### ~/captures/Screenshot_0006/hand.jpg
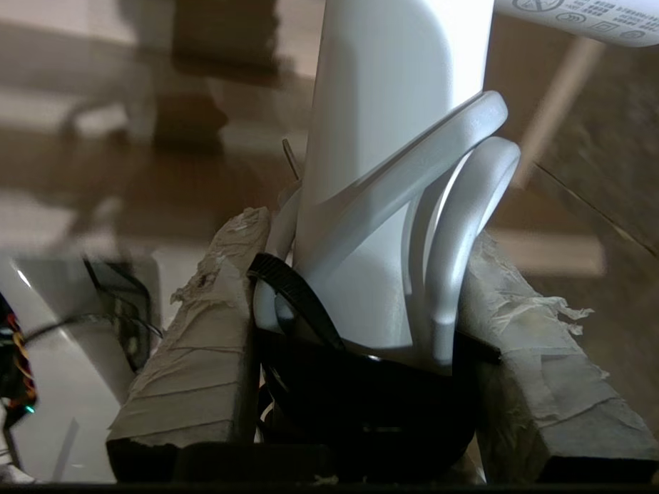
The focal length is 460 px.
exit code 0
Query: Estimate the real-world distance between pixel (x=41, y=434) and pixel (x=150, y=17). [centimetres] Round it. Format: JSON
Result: {"estimate_cm": 54}
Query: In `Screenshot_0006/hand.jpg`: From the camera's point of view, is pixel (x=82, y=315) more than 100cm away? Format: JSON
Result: {"estimate": false}
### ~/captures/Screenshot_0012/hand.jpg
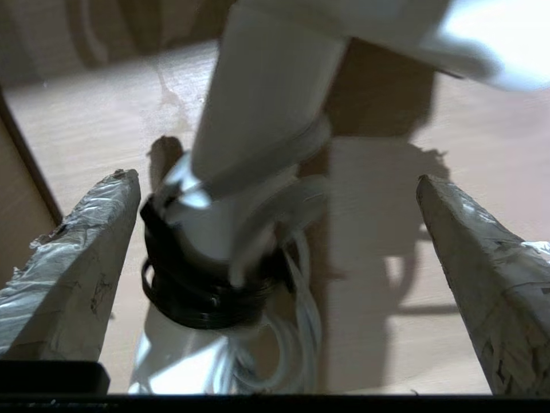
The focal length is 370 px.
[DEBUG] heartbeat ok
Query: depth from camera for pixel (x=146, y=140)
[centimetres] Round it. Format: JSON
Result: {"estimate_cm": 16}
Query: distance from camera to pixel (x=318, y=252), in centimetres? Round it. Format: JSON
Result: {"estimate_cm": 19}
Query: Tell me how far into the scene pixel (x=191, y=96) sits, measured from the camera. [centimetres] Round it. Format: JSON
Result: {"estimate_cm": 15}
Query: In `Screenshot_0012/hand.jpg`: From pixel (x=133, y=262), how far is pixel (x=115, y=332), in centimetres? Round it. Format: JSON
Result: {"estimate_cm": 5}
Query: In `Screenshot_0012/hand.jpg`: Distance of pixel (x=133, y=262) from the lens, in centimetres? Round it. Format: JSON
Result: {"estimate_cm": 19}
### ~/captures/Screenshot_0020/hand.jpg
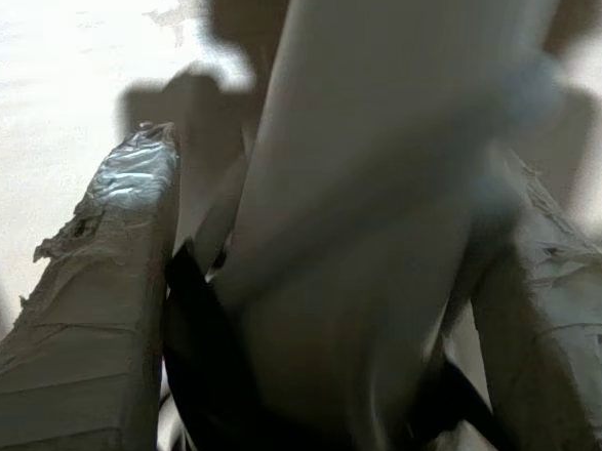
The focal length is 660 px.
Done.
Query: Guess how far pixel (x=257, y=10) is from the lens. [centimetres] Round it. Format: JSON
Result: {"estimate_cm": 15}
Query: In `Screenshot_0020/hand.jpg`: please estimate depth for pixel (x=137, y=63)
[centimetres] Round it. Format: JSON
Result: {"estimate_cm": 15}
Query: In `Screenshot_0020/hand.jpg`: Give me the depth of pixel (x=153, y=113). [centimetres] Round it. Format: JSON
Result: {"estimate_cm": 16}
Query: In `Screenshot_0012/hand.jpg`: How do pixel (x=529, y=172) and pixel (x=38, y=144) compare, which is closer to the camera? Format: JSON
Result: {"estimate": "pixel (x=38, y=144)"}
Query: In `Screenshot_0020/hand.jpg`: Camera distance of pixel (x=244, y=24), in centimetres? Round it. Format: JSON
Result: {"estimate_cm": 15}
